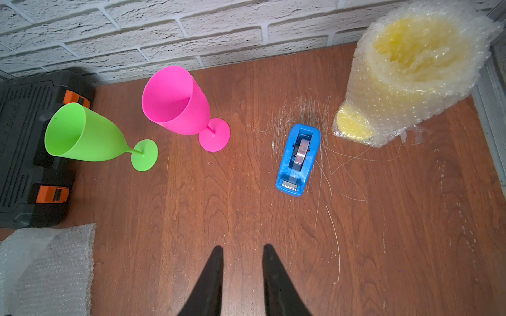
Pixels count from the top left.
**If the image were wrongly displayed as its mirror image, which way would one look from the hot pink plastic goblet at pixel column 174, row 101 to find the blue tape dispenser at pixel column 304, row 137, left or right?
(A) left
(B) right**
A

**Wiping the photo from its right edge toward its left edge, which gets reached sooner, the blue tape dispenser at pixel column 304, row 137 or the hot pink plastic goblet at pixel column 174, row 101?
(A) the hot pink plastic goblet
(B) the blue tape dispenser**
B

